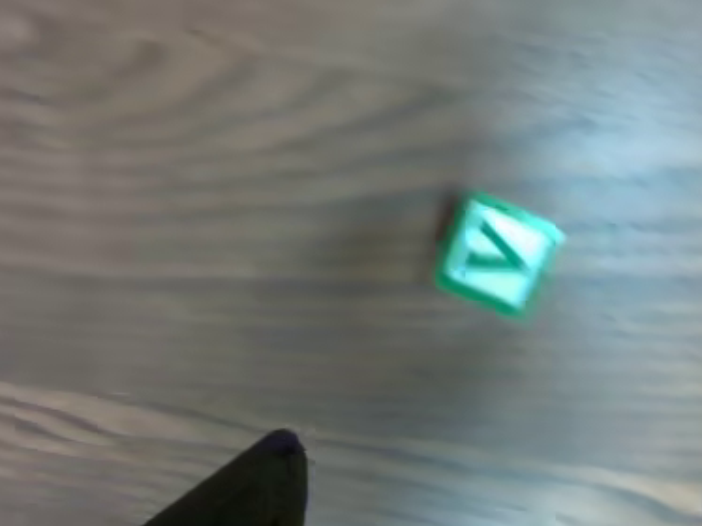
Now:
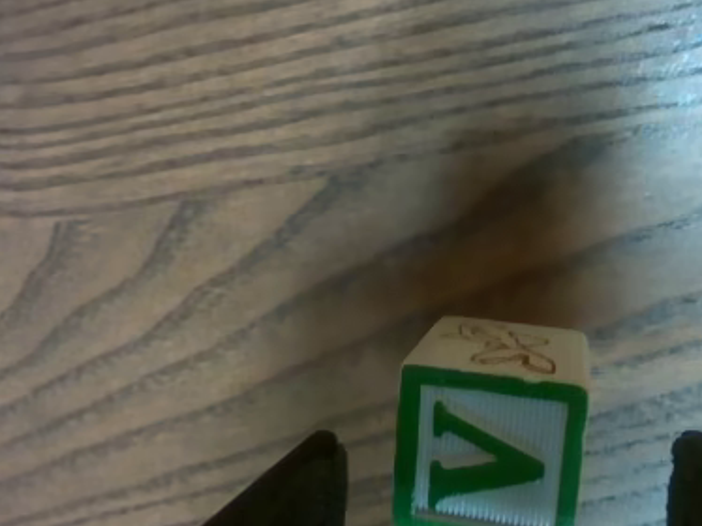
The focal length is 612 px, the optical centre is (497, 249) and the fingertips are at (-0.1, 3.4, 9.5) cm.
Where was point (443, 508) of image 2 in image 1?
[469, 276]
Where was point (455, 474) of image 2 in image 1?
[480, 258]
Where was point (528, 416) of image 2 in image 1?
[524, 236]
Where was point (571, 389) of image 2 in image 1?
[550, 229]
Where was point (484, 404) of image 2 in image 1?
[505, 223]
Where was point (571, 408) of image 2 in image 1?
[548, 238]
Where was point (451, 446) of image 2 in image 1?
[482, 242]
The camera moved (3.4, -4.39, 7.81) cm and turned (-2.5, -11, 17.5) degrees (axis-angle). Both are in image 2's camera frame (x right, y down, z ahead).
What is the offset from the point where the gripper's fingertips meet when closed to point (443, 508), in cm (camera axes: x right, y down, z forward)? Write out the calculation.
In image 1: (469, 276)
Lens distortion: small
Corrected for the turn = (469, 276) rotated by (2.5, 11, -17.5) degrees = (591, 239)
Parallax in y = 239 - 508 = -269 px
Pixels from centre = 239 - 249 = -10 px
Depth = (focal length · move down - pixels from centre · move ahead) / parallax = (612 · (-4.39) - (-10) · 7.81) / (-269) = (-2686.68 - (-78.1)) / (-269) = -2608.58 / (-269) = 9.7 cm
Right of the camera = (x - centre x) · depth / focal length = (443 - 497) · 9.7 / 612 = -0.9 cm
Down from the camera = (y - centre y) · depth / focal length = (508 - 249) · 9.7 / 612 = 4.1 cm
From the fingertips = (right, down, depth) - fingertips = (-0.9, 4.1, 9.7) - (-0.1, 3.4, 9.5) = (-0.8, 0.7, 0.2) cm
Is that point where the fingertips would close? yes
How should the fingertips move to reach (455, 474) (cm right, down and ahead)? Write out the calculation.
In image 1: (480, 258)
Lens distortion: small
Corrected for the turn = (480, 258) rotated by (2.5, 11, -17.5) degrees = (596, 218)
Parallax in y = 218 - 474 = -256 px
Pixels from centre = 218 - 249 = -31 px
Depth = (focal length · move down - pixels from centre · move ahead) / parallax = (612 · (-4.39) - (-31) · 7.81) / (-256) = (-2686.68 - (-242.11)) / (-256) = -2444.57 / (-256) = 9.5 cm
Right of the camera = (x - centre x) · depth / focal length = (455 - 497) · 9.5 / 612 = -0.7 cm
Down from the camera = (y - centre y) · depth / focal length = (474 - 249) · 9.5 / 612 = 3.5 cm
From the fingertips = (right, down, depth) - fingertips = (-0.7, 3.5, 9.5) - (-0.1, 3.4, 9.5) = (-0.6, 0.1, 0.0) cm
Is that point where the fingertips would close? yes
